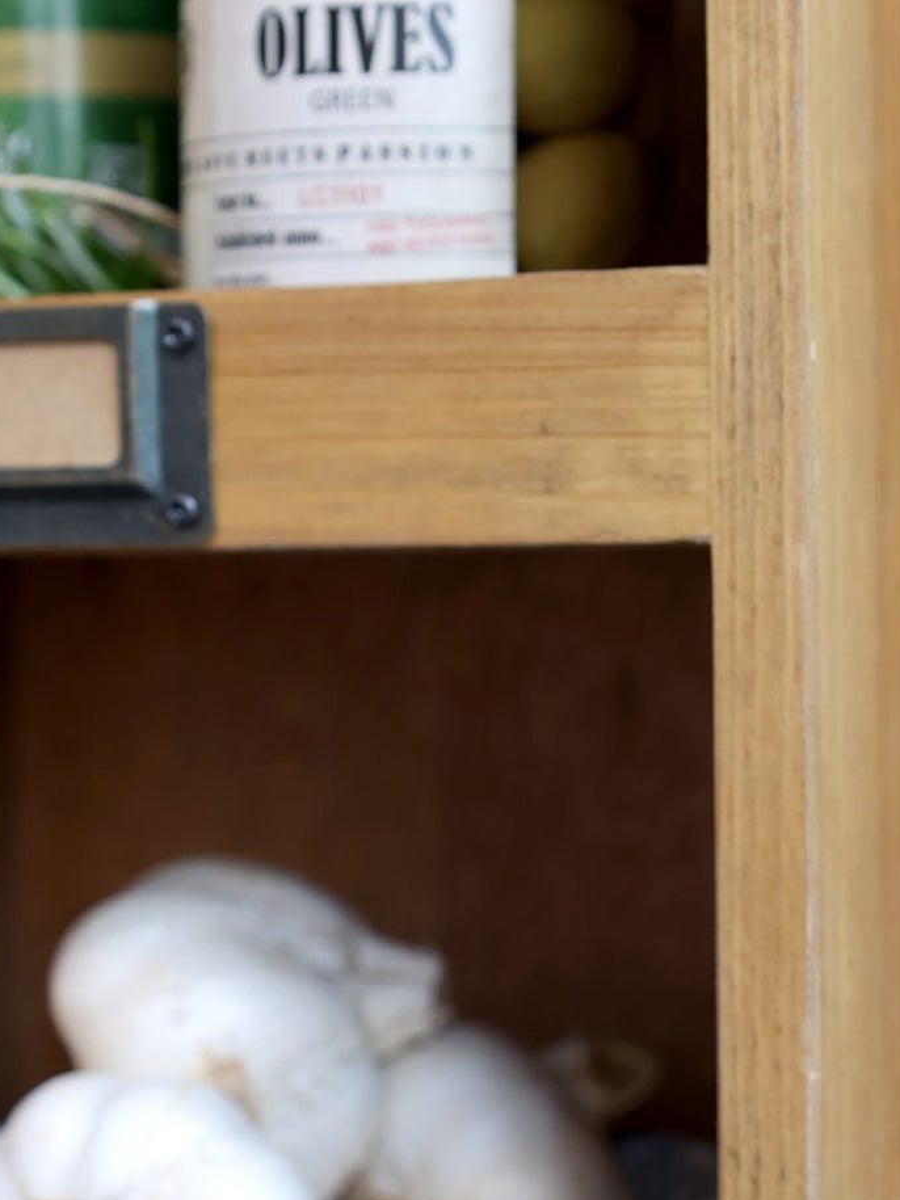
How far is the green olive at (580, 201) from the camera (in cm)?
63.7
